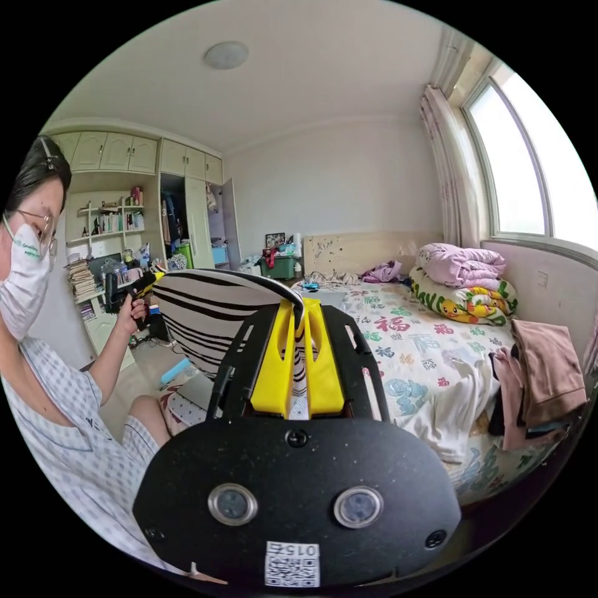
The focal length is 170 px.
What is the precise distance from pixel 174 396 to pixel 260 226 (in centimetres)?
342.2

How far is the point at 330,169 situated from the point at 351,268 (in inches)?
73.50

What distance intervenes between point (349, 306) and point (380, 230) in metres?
1.793

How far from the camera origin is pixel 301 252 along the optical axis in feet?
10.562

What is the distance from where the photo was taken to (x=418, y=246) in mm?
2434

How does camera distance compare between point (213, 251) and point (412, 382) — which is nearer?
point (412, 382)

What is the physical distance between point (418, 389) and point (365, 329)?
2.068 feet

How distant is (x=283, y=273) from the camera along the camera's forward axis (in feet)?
10.139

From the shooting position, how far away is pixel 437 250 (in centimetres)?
147.8

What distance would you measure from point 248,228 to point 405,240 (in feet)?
10.062

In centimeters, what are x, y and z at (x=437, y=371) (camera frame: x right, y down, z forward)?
(71.1, 35.1, 67.9)

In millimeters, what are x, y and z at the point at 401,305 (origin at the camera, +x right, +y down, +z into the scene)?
(1034, 34, 1564)

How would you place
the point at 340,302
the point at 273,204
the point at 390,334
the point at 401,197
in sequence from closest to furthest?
1. the point at 390,334
2. the point at 340,302
3. the point at 401,197
4. the point at 273,204

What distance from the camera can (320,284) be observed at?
260.0 centimetres

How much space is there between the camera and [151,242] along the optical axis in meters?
2.377

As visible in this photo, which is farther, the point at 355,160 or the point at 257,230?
the point at 257,230

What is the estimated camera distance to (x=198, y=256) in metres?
3.034

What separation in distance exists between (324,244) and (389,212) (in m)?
1.273

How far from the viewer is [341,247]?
294.7cm

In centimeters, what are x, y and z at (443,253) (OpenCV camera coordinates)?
(144.1, -47.4, 133.0)

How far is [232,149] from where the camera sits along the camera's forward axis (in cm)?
305.2

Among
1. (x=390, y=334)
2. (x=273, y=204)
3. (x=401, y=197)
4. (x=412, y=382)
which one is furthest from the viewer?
(x=273, y=204)

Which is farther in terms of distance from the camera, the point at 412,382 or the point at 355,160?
the point at 355,160
